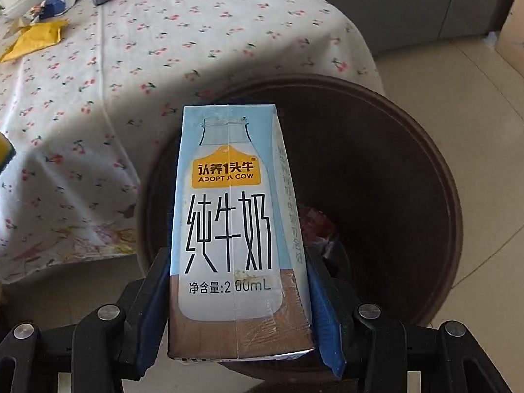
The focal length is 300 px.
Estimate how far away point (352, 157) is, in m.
0.31
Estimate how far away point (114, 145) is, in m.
0.26
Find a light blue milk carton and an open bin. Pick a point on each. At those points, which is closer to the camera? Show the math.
Light blue milk carton: pixel (237, 225), depth ≈ 10.7 cm
Open bin: pixel (408, 176), depth ≈ 24.9 cm
Depths: 10.7 < 24.9
Answer: light blue milk carton
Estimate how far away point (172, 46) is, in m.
0.27
